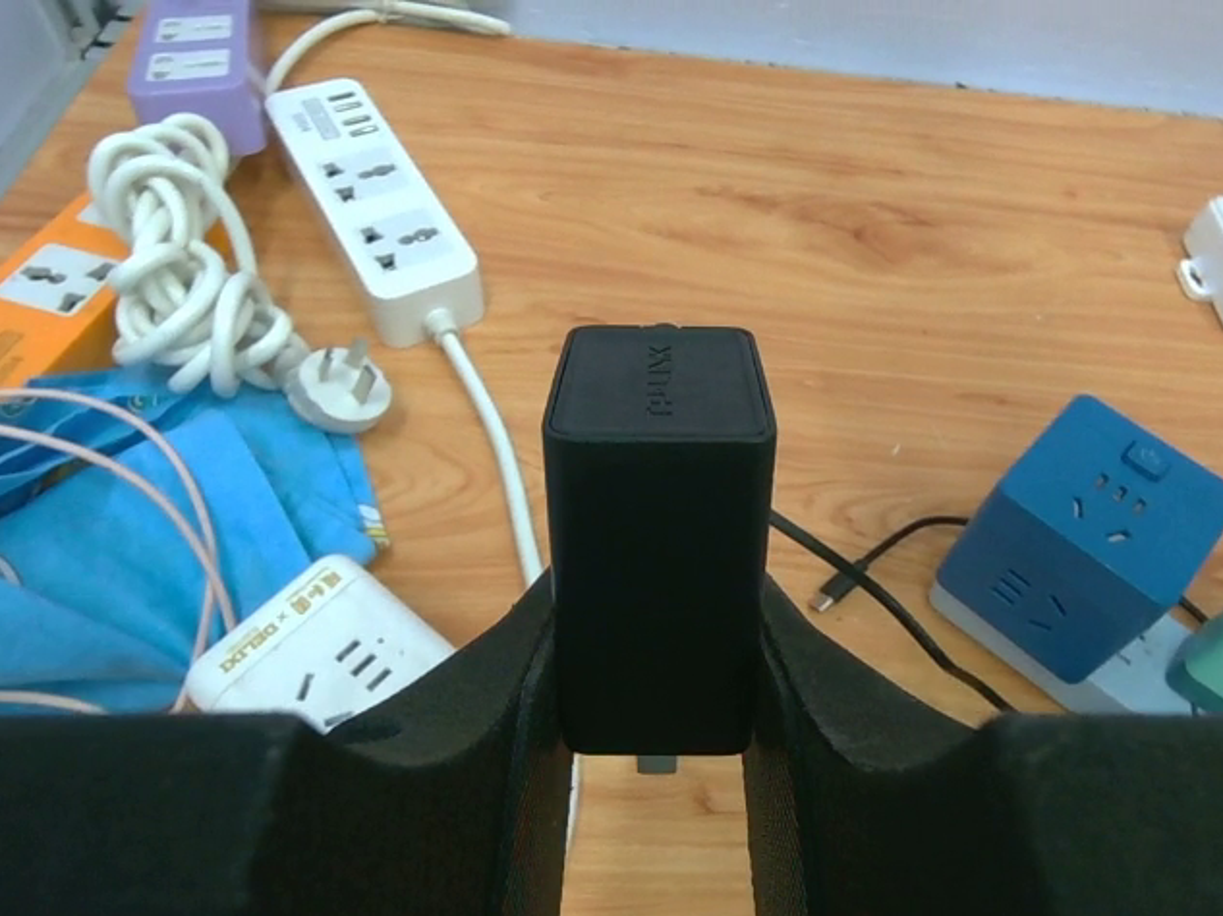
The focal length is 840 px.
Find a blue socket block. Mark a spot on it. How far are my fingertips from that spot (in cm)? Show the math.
Where the fingertips would meet: at (663, 576), depth ≈ 14.9 cm
Blue socket block: at (1100, 522), depth ≈ 24.7 cm
Ahead = object depth - fingertip depth = 24.7 - 14.9 = 9.8 cm
Right of the fingertips ≈ 12.9 cm
Down from the fingertips ≈ -0.3 cm
Straight-line distance = √(ahead² + right² + down²) = √(9.8² + 12.9² + (-0.3)²) = 16.2 cm
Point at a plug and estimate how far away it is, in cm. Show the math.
Location: (337, 387)
Edge pixels: (316, 353), (360, 432)
Size in pixels = √((360 - 316)² + (432 - 353)²) = 90 px
Actual size ≈ 3.4 cm
Distance from the camera = focal length × actual size / size in pixels = 840 × 3.4 / 90 = 31.7 cm
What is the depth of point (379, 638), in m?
0.24
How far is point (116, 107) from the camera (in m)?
0.44
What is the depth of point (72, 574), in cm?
25.1
